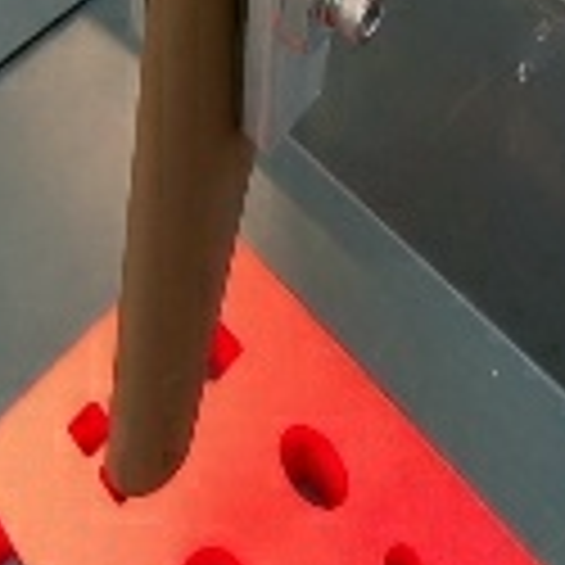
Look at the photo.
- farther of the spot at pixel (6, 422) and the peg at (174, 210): The spot at pixel (6, 422)
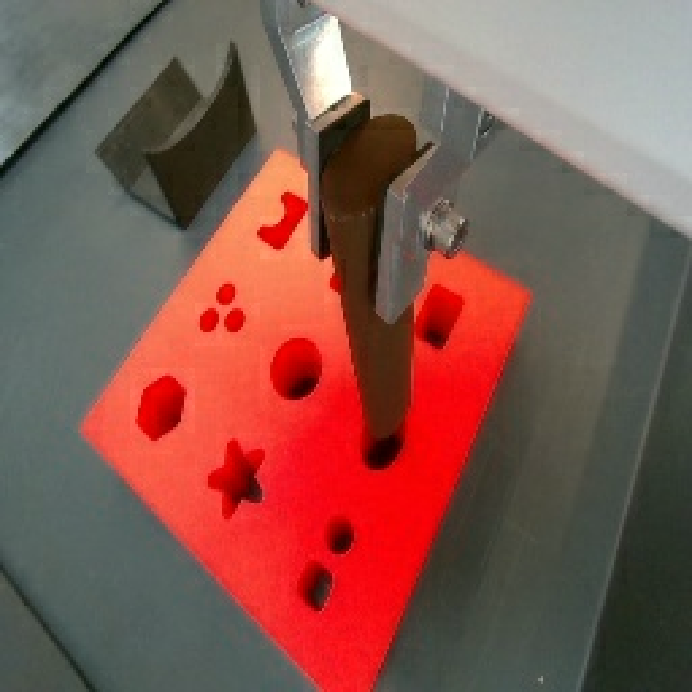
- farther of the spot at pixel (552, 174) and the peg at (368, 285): The spot at pixel (552, 174)
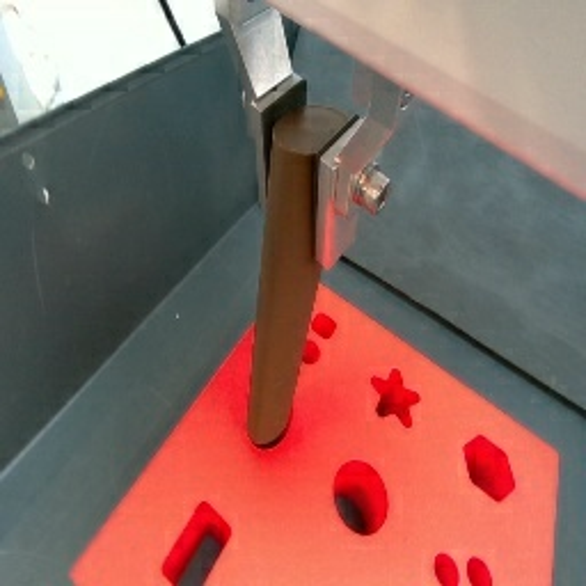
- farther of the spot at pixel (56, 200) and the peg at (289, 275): The spot at pixel (56, 200)
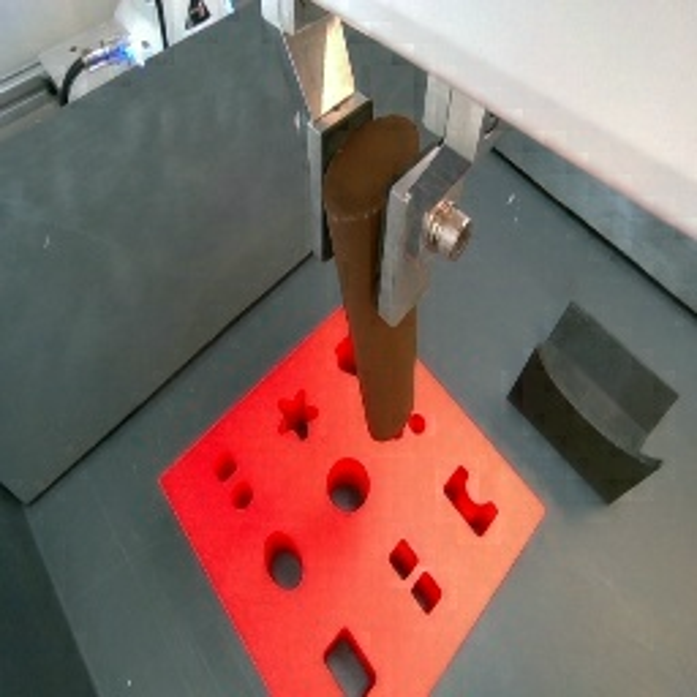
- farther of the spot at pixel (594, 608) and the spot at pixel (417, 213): The spot at pixel (594, 608)
